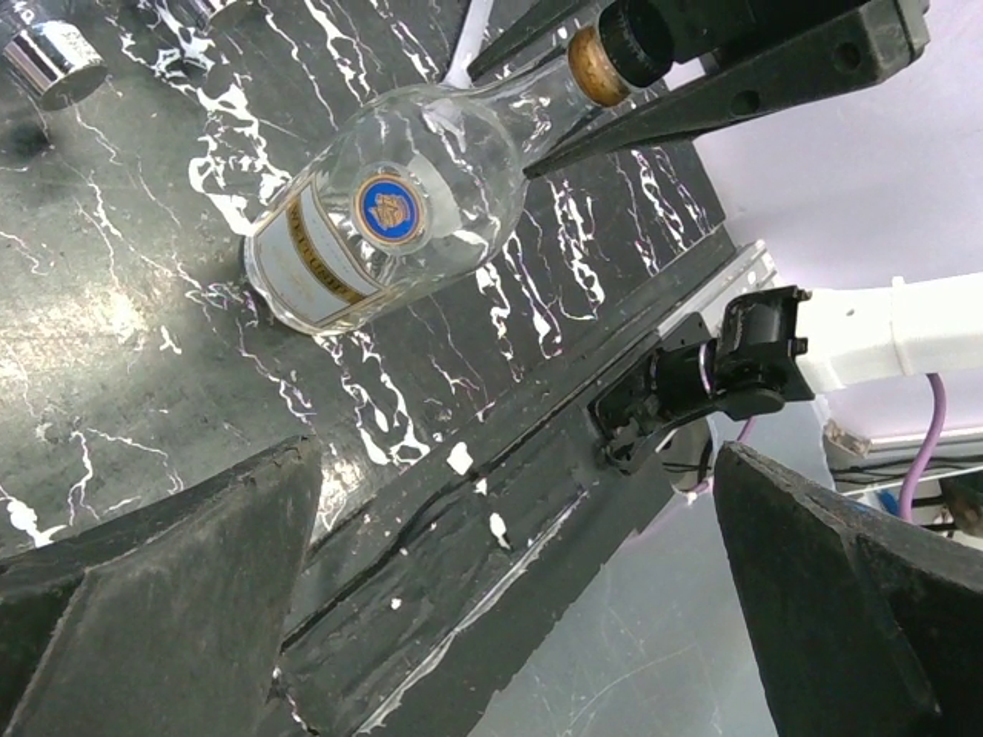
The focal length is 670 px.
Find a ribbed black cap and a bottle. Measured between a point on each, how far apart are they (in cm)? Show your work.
Ribbed black cap: pixel (635, 37), depth ≈ 21.3 cm
Bottle: pixel (395, 215), depth ≈ 27.3 cm
Difference across the image ≈ 9.9 cm
Depth difference = 27.3 - 21.3 = 6.0 cm
Total distance = sqrt(difference across the image^2 + depth difference^2) = sqrt(9.9^2 + 6.0^2) = 11.6 cm
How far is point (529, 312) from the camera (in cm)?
51.7
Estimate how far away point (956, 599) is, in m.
0.068
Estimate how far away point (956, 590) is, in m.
0.069
